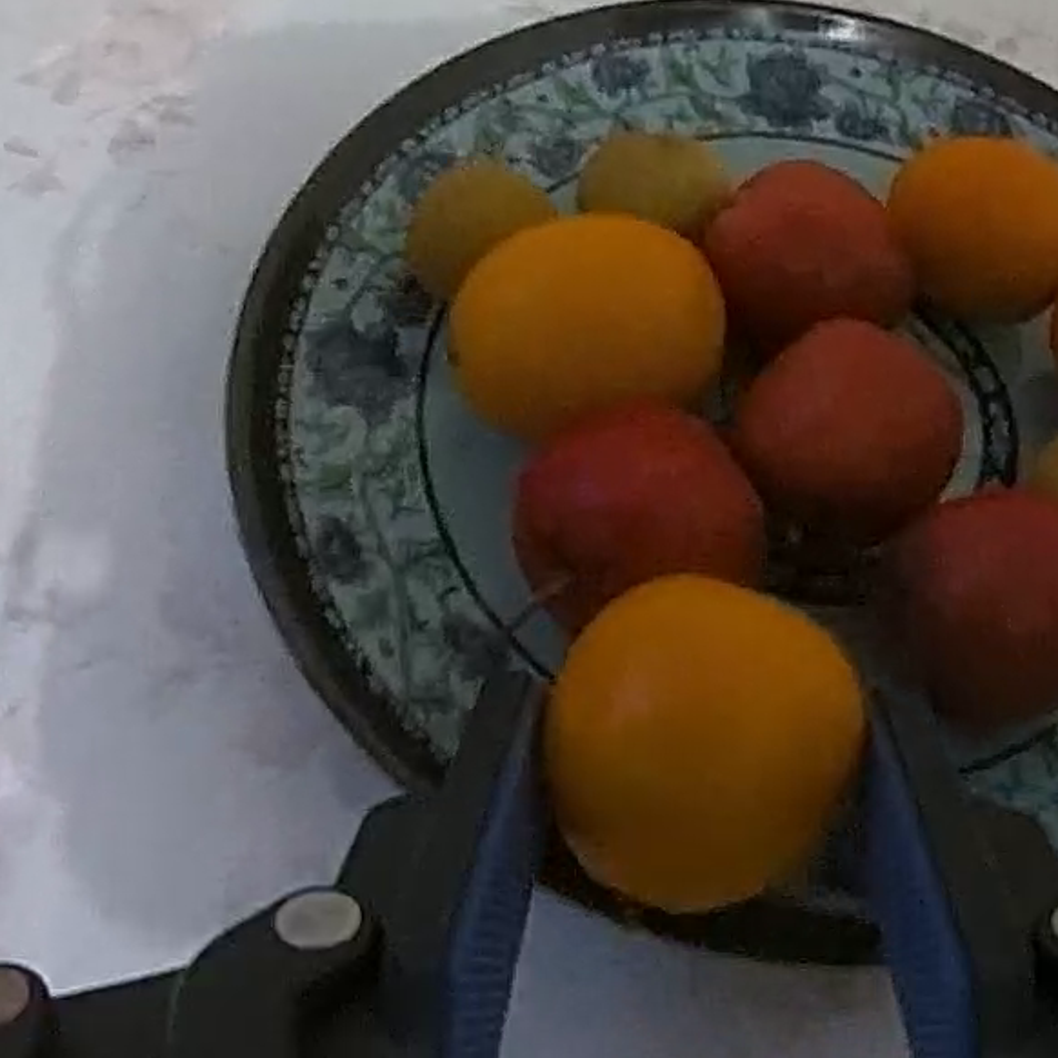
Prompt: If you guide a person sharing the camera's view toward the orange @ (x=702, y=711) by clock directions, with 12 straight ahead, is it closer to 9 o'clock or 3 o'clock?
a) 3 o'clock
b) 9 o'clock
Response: a

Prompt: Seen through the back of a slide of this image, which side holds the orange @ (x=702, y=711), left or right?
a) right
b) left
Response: b

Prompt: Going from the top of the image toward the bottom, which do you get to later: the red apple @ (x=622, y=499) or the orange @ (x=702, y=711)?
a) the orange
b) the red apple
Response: a

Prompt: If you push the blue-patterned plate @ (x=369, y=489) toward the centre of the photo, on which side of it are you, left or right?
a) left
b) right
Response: a

